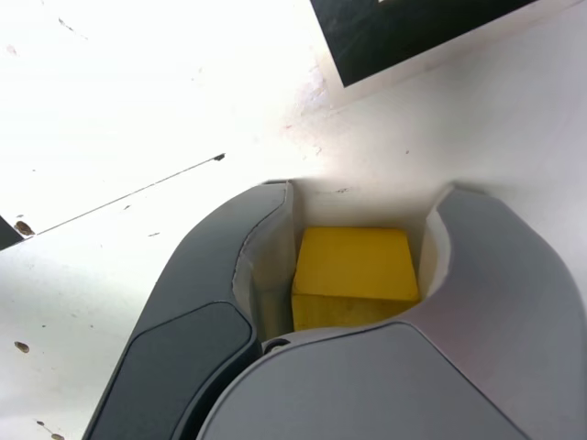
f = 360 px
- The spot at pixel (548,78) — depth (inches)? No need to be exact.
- about 4 inches
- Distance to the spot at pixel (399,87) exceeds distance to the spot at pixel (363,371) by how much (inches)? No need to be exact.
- about 2 inches
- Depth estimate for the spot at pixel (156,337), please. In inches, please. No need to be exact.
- about 3 inches
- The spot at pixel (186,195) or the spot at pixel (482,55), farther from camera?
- the spot at pixel (186,195)
